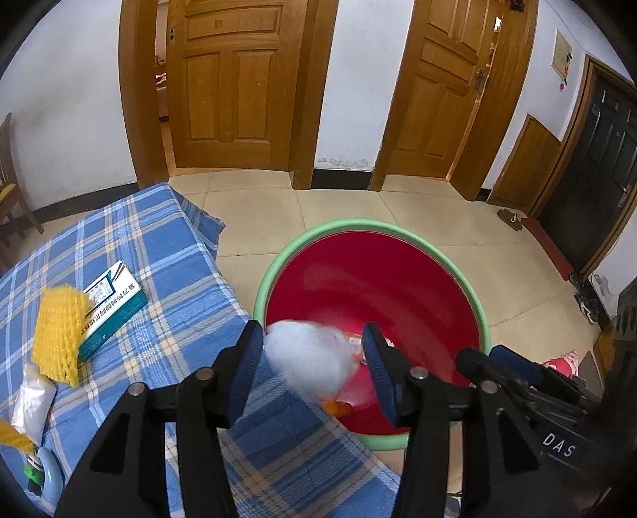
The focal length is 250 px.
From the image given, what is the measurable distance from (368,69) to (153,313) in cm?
122.4

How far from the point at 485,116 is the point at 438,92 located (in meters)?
0.417

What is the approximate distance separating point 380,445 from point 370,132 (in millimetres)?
1301

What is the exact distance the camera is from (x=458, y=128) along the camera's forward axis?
141.6cm

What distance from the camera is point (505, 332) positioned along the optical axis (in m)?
0.841

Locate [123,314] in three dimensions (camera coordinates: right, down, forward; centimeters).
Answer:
(-15.5, 4.1, 15.0)

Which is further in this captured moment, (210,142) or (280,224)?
(210,142)

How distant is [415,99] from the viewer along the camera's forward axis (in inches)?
47.24

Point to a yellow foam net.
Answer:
(59, 330)

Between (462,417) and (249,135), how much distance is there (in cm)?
150.4

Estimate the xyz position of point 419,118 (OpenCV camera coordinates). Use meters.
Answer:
(0.689, -0.966, 1.314)

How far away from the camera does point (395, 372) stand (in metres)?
0.079

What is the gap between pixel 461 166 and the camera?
1578 millimetres

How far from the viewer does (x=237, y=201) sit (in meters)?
1.185

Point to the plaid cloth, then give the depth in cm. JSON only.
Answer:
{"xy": [159, 247], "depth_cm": 21.4}

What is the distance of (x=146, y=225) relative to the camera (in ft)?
0.765

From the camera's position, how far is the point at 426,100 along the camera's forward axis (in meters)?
1.212

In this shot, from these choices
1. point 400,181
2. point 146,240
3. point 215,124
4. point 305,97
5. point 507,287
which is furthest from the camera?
point 400,181

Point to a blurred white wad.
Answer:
(306,356)

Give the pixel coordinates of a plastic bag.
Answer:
(31, 403)

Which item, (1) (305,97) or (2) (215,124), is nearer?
(1) (305,97)
